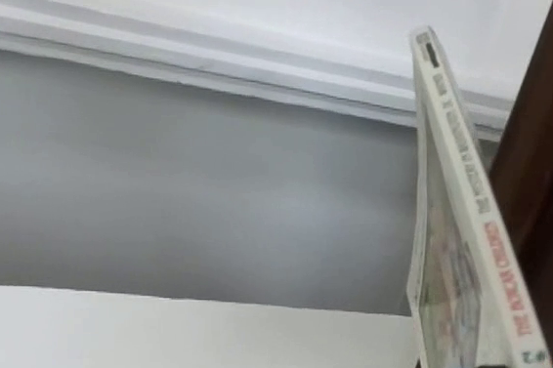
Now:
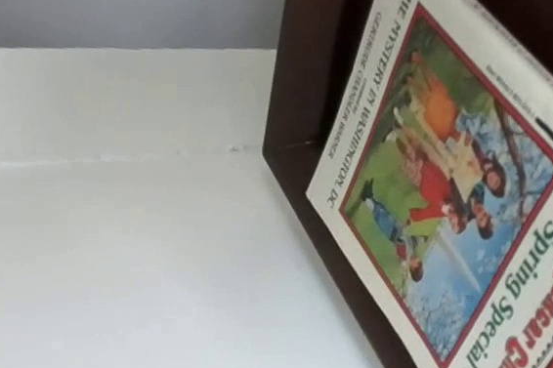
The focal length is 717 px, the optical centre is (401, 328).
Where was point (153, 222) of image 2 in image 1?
out of view
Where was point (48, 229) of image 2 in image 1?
out of view
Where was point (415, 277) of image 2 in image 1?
out of view
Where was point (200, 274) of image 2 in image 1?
out of view
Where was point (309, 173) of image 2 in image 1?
out of view
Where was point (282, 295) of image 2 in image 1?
out of view
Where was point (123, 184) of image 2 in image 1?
out of view
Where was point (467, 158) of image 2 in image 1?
out of view
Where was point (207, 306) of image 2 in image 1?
out of view
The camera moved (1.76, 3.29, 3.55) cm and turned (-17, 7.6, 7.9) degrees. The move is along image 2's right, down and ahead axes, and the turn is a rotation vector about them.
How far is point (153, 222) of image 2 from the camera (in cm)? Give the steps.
Match in image 1: out of view, so can't triangulate
Depth ≈ 43.6 cm
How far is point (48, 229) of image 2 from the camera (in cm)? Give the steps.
Match in image 1: out of view, so can't triangulate
Depth ≈ 40.9 cm
